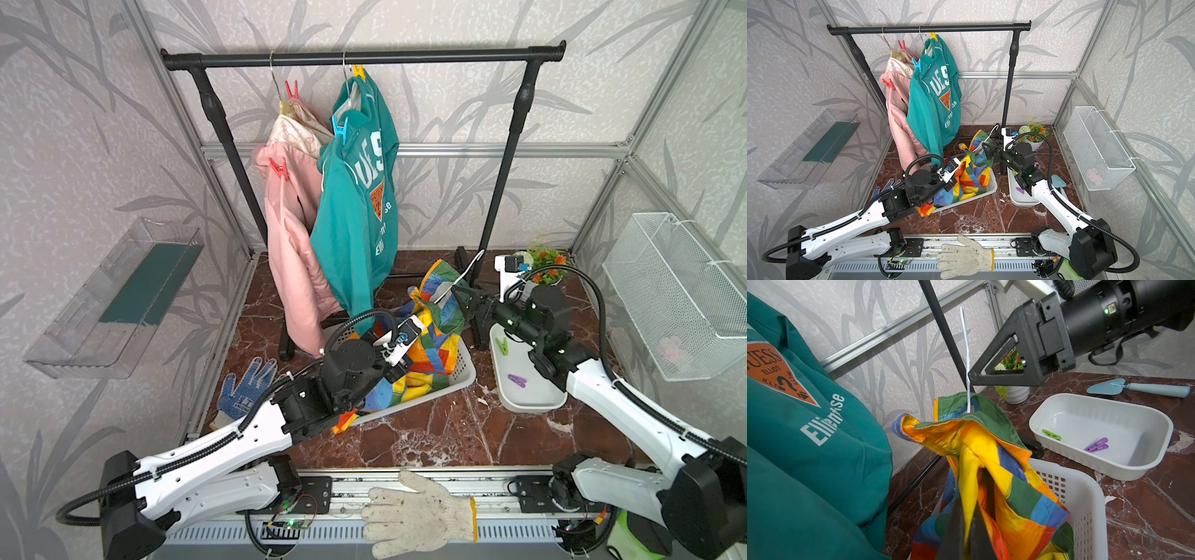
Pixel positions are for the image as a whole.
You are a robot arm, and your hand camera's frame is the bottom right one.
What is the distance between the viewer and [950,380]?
0.701 m

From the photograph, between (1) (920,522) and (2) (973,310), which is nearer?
(1) (920,522)

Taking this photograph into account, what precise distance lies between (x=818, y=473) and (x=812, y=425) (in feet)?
0.170

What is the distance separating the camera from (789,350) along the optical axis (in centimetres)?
29.0

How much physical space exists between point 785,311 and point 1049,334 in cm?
58.4

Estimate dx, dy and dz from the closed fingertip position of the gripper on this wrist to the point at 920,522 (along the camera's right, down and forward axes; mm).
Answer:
(-135, 212, 330)

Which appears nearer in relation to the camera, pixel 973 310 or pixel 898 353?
pixel 898 353

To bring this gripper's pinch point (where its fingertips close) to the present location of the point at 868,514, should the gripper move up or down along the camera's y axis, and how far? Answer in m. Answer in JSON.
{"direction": "down", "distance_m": 0.063}

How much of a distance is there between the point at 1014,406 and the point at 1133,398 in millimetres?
330

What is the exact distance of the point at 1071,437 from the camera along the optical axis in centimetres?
42.6

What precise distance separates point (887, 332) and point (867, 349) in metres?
0.082

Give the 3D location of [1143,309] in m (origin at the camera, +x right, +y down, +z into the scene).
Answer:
(0.147, -0.087, 0.133)

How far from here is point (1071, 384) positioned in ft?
1.860

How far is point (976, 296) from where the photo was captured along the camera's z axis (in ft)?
2.198

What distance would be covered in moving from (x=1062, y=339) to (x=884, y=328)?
20.00 inches

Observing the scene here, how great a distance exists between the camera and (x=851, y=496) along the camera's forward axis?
7.75 inches

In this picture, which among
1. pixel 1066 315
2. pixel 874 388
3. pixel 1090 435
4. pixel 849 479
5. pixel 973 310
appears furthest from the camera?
pixel 973 310

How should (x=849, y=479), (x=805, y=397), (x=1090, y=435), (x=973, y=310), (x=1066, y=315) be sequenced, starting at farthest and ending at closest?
(x=973, y=310), (x=1090, y=435), (x=805, y=397), (x=849, y=479), (x=1066, y=315)

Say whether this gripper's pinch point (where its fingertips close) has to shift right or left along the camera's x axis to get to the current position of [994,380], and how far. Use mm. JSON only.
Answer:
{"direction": "right", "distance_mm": 27}

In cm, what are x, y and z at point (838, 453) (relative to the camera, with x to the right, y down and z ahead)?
(-16.2, 4.0, 19.4)

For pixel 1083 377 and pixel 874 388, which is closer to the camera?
pixel 874 388

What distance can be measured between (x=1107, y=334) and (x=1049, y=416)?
0.361 m

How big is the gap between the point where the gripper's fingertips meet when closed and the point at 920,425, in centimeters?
6.5

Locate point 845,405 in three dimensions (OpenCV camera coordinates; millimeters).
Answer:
(-250, -26, 315)

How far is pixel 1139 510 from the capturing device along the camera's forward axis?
28.0 cm

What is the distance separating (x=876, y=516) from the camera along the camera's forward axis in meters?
0.225

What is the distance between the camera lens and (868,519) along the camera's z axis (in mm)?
198
